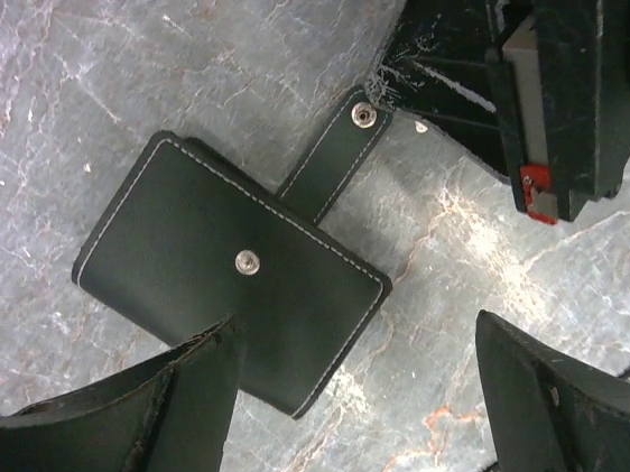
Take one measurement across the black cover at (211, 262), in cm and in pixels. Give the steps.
Physical span ≈ 10.5 cm
Opposite edges: (114, 198), (347, 352)
Span in pixels = √((347 - 114)² + (352 - 198)²) = 279 px
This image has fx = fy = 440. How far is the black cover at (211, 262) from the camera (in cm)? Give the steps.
Distance from the camera = focal length × physical span / span in pixels = 440 × 10.5 / 279 = 16.6 cm
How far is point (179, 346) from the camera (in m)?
0.115
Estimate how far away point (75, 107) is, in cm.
16.9
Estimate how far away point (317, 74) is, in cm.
17.3
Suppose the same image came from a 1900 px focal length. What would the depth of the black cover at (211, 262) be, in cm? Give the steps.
Distance from the camera = focal length × physical span / span in pixels = 1900 × 10.5 / 279 = 71.5 cm
